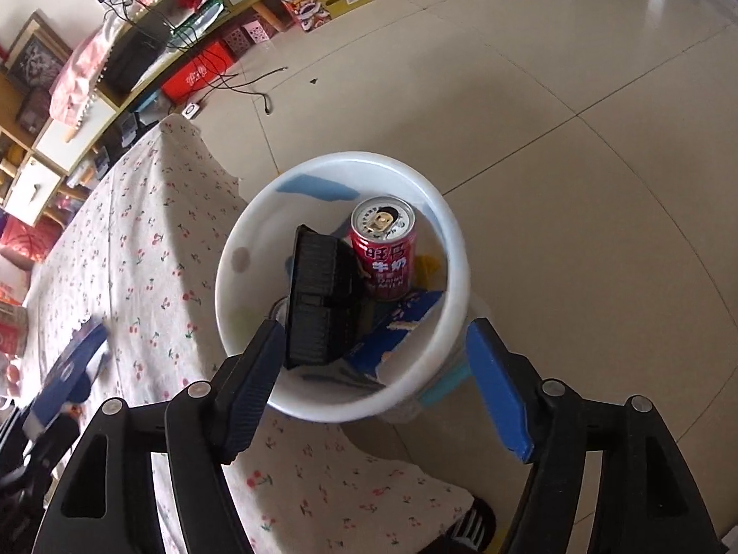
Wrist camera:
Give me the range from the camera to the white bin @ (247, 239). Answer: 25cm
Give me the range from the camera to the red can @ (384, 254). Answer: 24cm
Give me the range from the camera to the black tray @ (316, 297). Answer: 24cm
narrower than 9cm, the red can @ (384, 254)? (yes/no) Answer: Yes
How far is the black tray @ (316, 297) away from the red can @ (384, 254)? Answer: 6cm
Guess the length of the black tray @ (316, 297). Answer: 10cm
